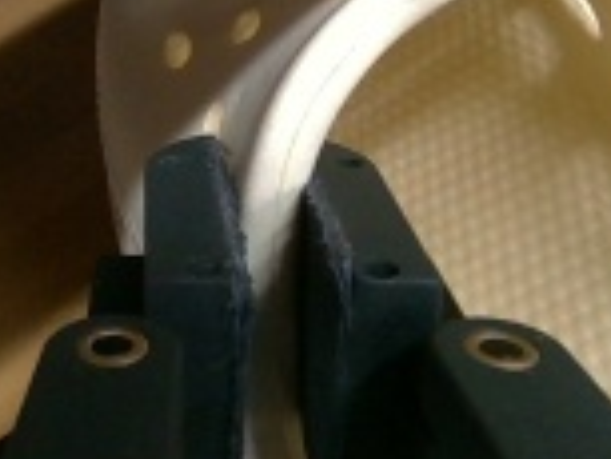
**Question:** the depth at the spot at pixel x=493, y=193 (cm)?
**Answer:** Around 18.6 centimeters

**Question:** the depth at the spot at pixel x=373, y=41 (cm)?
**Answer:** Around 9.3 centimeters

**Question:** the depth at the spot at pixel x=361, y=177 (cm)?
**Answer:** Around 9.5 centimeters

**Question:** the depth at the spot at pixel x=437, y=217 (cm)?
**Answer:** Around 19.0 centimeters

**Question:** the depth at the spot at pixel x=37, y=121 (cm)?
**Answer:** Around 23.5 centimeters

